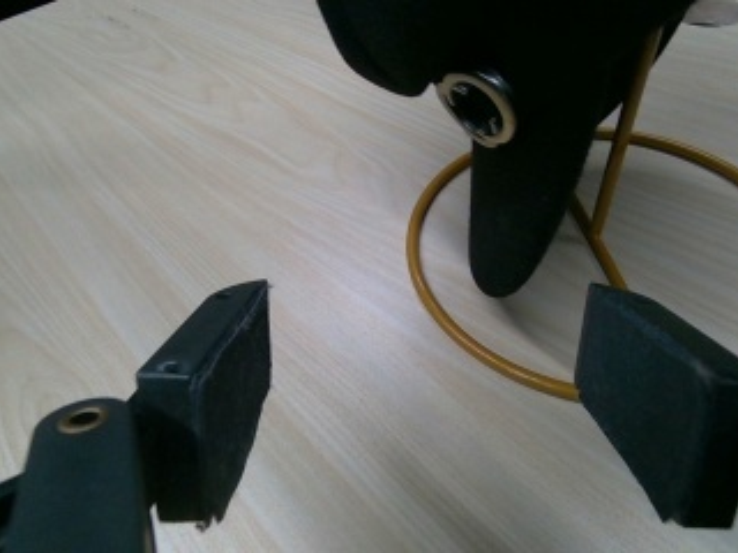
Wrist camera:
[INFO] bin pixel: bin not found
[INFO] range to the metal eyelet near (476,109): 10.9 centimetres
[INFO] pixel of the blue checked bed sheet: not in frame
